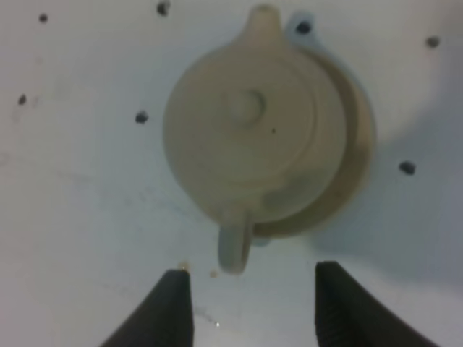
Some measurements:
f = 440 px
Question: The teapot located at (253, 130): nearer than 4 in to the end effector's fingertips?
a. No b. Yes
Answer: b. Yes

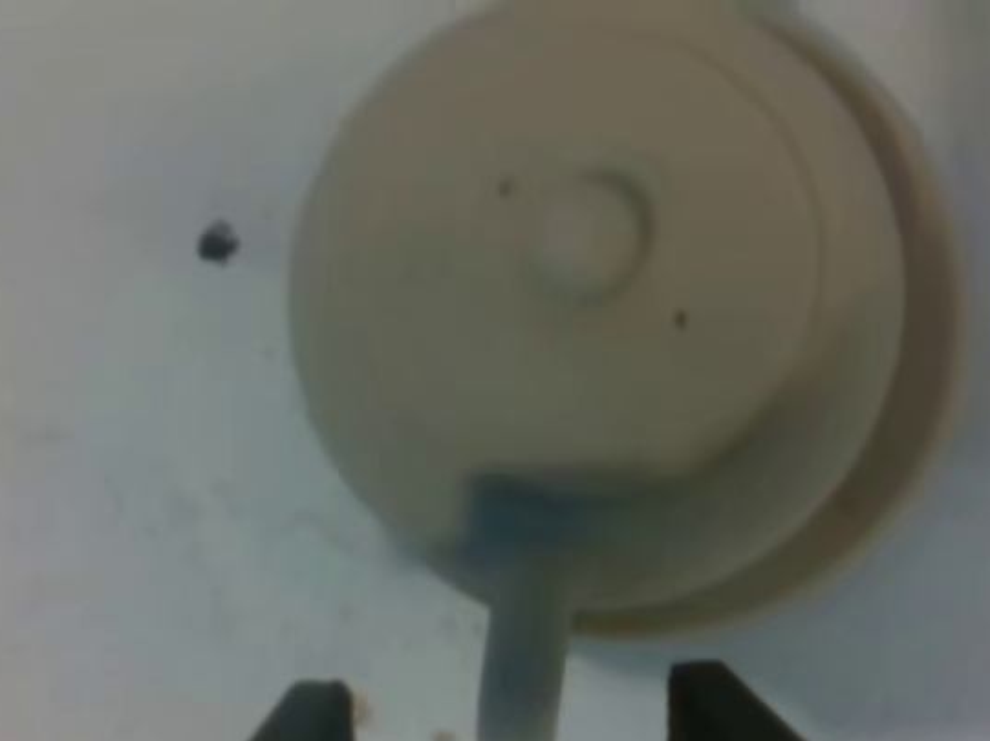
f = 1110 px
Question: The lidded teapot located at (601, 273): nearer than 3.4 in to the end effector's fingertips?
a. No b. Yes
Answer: b. Yes

